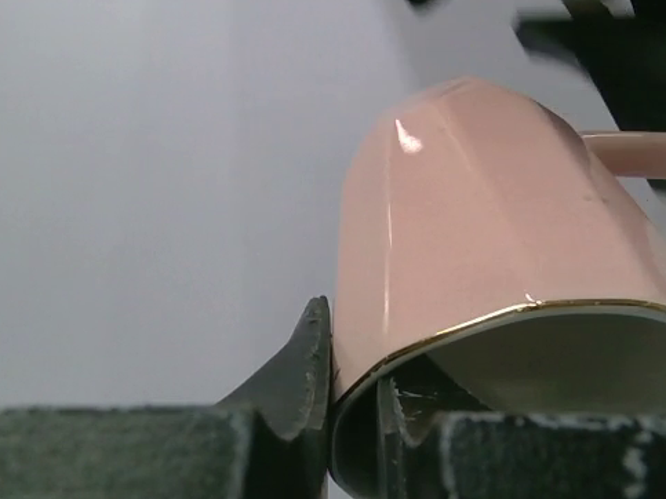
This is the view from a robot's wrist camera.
Is the distance from the camera to the point at (281, 310) greater than the distance to the point at (57, 473)?
yes

The point at (243, 22) — depth? Tell me briefly.
Estimated at 636 mm.

Range to the point at (575, 290)? Answer in a sentence.
I'd estimate 88 mm.

For this image, determine the depth of the point at (333, 345). Tell me briefly.
Somewhere near 111 mm.

